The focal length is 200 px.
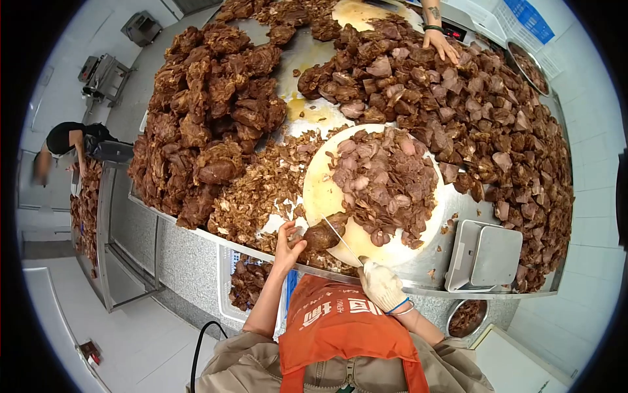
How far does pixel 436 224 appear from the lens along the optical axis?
21.81 inches

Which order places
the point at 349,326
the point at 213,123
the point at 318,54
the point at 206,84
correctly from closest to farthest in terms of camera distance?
1. the point at 349,326
2. the point at 206,84
3. the point at 213,123
4. the point at 318,54

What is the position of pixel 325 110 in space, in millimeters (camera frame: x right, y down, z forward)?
(4, -295, 631)

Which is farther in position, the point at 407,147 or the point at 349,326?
the point at 407,147

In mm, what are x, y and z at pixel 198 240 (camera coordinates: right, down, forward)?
(-1099, 363, 1494)

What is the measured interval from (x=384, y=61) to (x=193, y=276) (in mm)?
2093

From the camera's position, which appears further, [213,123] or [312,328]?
[213,123]

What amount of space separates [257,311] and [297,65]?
0.83 metres

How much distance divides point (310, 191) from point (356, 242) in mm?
198

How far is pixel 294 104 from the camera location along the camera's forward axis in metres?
0.64

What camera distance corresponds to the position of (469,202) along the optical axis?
1.876 feet

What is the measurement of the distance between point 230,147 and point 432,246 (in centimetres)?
70.2

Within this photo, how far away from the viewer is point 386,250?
1.831 ft

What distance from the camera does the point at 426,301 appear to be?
4.352ft

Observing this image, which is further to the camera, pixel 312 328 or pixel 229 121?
pixel 229 121

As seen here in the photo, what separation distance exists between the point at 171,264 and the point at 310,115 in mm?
1986

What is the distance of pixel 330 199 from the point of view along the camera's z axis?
1.903ft

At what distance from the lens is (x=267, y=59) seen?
1.871ft

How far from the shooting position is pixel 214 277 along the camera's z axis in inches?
58.74

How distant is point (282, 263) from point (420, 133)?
0.54m

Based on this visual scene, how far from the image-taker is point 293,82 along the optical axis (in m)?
0.65

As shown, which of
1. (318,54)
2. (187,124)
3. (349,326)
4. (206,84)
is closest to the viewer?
(349,326)

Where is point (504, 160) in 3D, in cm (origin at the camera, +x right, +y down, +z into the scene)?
(62.6, -13.6, 48.7)
